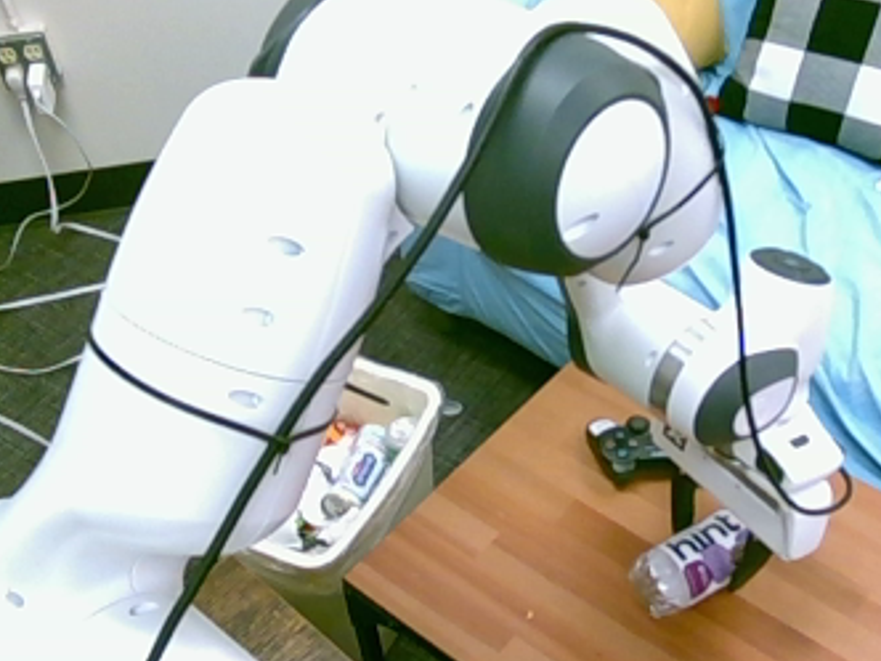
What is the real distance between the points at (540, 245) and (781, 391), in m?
0.434
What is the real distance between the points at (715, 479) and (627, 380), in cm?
19.3
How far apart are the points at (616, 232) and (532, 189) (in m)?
0.040
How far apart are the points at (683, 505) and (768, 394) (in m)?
0.268
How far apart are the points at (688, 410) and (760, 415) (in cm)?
5.9
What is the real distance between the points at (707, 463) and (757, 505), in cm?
6.8
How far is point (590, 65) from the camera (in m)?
0.414
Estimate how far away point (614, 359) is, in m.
0.823
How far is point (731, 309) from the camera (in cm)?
79.8
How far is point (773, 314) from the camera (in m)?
0.794
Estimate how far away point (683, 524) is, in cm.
104.7
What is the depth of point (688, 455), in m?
0.987
